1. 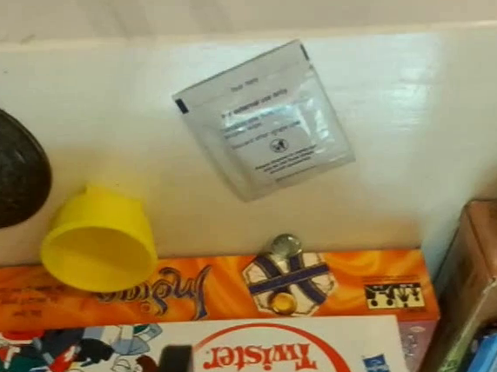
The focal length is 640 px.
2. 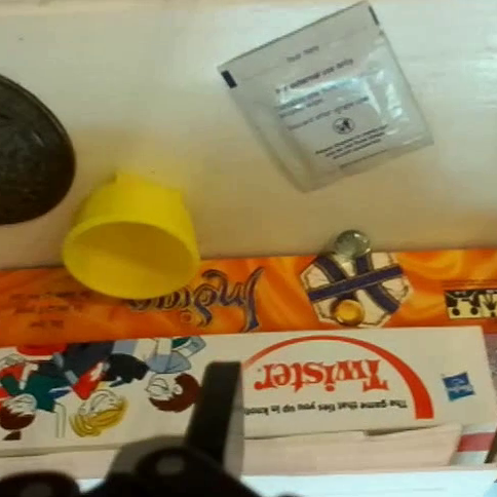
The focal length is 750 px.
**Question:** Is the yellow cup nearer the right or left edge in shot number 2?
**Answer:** Left

